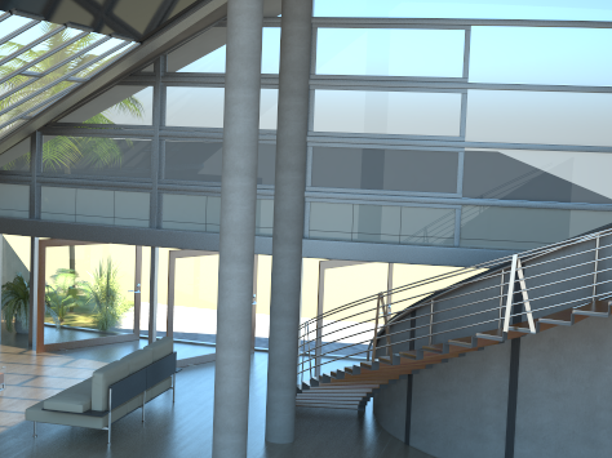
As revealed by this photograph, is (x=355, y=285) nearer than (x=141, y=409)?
No

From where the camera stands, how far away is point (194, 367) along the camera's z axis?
18973mm

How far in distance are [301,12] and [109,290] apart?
8242 mm

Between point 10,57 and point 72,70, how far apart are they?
86.8 inches

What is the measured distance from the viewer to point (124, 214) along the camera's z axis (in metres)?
19.3

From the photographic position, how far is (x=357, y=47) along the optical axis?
1801cm

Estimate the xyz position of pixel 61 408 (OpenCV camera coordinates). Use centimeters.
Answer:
(-300, 221, 1389)

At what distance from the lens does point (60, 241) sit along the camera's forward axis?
19.6 metres

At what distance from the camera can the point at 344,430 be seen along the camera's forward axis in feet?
50.4

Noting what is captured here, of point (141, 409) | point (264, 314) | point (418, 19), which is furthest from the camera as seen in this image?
point (264, 314)

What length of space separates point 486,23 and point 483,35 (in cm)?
18

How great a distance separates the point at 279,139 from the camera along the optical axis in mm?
14305

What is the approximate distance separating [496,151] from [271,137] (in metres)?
3.52

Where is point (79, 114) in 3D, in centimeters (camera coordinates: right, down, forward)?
(-389, -197, 1947)

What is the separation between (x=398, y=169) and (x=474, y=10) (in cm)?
267

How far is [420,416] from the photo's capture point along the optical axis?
1454cm

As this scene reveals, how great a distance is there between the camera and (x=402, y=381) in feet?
49.1

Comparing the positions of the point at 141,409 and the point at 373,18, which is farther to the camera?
the point at 373,18

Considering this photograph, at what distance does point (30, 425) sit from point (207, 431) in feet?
7.62

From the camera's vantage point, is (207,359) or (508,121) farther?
(207,359)

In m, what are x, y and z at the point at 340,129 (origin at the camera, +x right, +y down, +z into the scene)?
(0.53, -1.57, 18.16)

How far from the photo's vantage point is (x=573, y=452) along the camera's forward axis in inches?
510

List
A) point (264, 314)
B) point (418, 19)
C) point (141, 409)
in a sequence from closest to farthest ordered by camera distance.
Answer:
point (141, 409) < point (418, 19) < point (264, 314)
